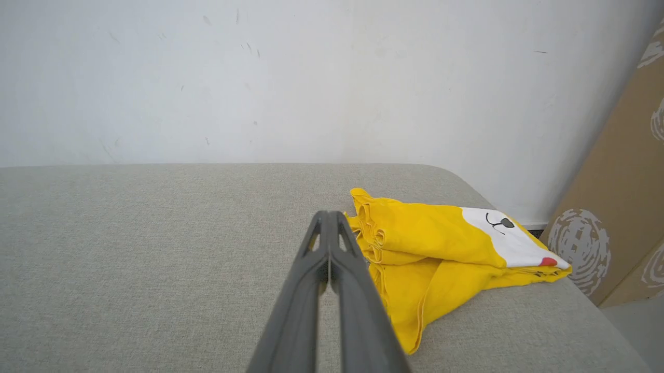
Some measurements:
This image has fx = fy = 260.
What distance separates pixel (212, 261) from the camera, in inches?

10.6 in.

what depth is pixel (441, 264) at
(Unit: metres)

0.256 m.

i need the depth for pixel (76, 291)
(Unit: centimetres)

23.2 cm.

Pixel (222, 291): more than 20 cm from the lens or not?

Yes.

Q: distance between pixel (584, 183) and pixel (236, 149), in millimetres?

931 mm.

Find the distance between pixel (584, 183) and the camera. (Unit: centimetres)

66.3 cm.

